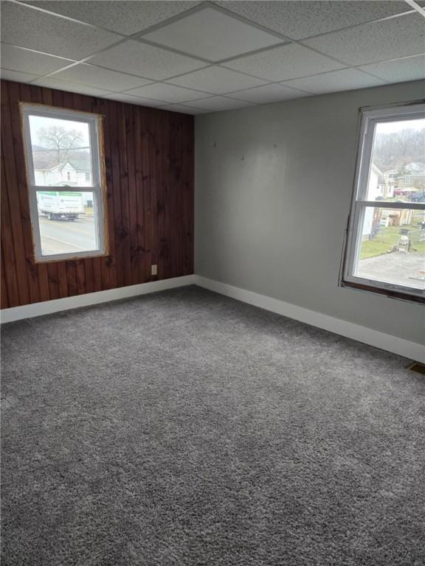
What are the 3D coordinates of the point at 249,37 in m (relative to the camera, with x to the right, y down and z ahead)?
(0.21, -1.37, 2.09)

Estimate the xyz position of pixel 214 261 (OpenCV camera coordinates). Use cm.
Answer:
(2, -28, 505)

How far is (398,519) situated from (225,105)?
3.92 m

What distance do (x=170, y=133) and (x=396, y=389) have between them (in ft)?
12.5

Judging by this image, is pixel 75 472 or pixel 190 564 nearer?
pixel 190 564

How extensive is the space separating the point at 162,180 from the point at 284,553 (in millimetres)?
4155

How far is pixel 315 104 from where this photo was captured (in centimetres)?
356

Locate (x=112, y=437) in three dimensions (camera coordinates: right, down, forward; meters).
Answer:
(-0.58, 0.89, 2.17)

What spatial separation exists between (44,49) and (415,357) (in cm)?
360

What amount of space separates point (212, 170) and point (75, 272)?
2.11 metres

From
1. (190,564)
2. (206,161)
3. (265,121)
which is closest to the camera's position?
(190,564)

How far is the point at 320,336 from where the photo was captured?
11.9ft

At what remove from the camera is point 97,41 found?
2.23 metres

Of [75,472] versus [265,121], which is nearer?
[75,472]

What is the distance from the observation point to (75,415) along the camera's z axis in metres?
2.37

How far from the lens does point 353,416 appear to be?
7.91 feet

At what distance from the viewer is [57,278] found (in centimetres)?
409

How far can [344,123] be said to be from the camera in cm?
337

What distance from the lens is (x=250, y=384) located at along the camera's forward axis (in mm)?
2760

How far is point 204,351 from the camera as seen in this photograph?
328cm

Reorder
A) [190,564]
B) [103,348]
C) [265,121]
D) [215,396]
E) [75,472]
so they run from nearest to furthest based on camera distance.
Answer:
[190,564], [75,472], [215,396], [103,348], [265,121]

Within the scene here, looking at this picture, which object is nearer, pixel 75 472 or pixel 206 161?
pixel 75 472

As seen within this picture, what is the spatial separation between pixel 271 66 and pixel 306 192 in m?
1.43
